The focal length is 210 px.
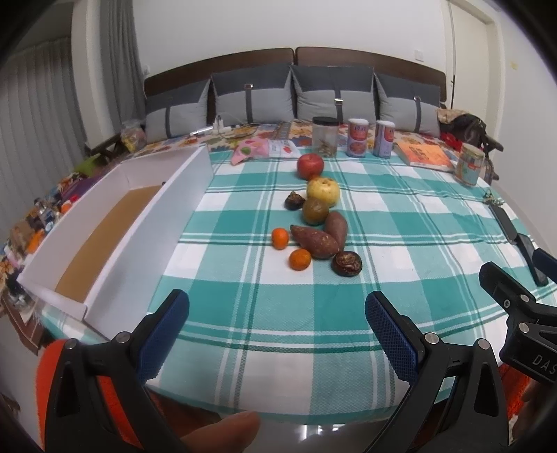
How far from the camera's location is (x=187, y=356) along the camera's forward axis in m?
0.214

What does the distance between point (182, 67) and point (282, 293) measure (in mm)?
1832

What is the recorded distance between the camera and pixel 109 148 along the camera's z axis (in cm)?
117.4

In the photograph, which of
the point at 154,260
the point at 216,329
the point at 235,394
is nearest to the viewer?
the point at 235,394

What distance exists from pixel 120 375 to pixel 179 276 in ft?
0.955

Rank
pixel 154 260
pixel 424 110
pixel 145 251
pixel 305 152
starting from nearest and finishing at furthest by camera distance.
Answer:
pixel 145 251
pixel 154 260
pixel 305 152
pixel 424 110

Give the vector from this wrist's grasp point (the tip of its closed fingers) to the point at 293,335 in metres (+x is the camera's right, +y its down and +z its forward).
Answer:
(0.021, 0.090, 0.104)

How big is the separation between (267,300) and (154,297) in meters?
0.176

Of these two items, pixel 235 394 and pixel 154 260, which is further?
pixel 154 260

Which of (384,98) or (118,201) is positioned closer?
(118,201)

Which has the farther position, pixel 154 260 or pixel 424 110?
pixel 424 110

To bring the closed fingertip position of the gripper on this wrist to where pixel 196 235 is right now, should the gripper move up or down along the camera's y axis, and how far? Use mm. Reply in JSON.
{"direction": "up", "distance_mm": 25}

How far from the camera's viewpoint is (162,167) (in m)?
0.518

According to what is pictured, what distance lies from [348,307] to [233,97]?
1.437 meters

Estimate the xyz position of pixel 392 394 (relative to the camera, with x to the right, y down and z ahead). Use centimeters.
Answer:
(12.8, 18.0, 15.9)

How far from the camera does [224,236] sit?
1.243 ft

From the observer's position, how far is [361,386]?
174 millimetres

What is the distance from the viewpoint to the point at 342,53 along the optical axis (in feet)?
3.580

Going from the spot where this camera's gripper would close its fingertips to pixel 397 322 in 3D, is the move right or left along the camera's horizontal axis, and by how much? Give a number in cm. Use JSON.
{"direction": "right", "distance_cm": 5.3}

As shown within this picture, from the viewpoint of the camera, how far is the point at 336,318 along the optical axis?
0.806 feet

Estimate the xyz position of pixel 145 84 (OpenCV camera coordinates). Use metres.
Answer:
(-1.135, -1.272, 1.285)

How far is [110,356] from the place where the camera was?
0.049 metres

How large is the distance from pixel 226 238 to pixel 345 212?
23.1cm

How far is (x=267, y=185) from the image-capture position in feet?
1.673

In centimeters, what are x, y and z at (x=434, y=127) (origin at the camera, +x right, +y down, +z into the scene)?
(115.8, -75.0, 110.9)

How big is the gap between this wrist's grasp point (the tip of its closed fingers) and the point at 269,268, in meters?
0.189

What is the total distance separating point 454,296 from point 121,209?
75.7 cm
